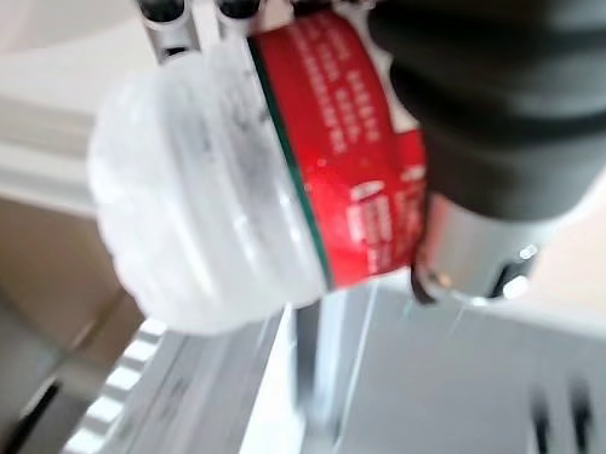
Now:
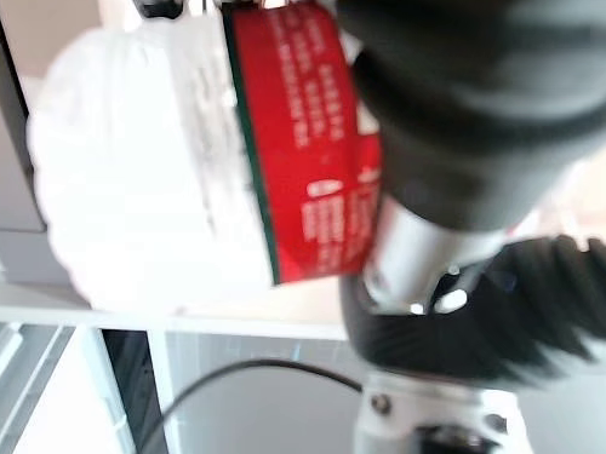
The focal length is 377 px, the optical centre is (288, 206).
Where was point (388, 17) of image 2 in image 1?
on the gripper
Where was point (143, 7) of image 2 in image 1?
on the gripper
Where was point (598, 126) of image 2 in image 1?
on the gripper
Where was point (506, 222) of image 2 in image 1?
on the gripper
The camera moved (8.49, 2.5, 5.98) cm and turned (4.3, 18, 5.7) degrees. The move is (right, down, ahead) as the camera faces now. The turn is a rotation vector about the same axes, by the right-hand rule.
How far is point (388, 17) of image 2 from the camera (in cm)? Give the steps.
Same point in image 1: it moves with the camera, so can't triangulate
Depth by eye: about 5.5 cm
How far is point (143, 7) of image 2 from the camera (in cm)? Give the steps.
Same point in image 1: it moves with the camera, so can't triangulate
Depth by eye: about 9.8 cm
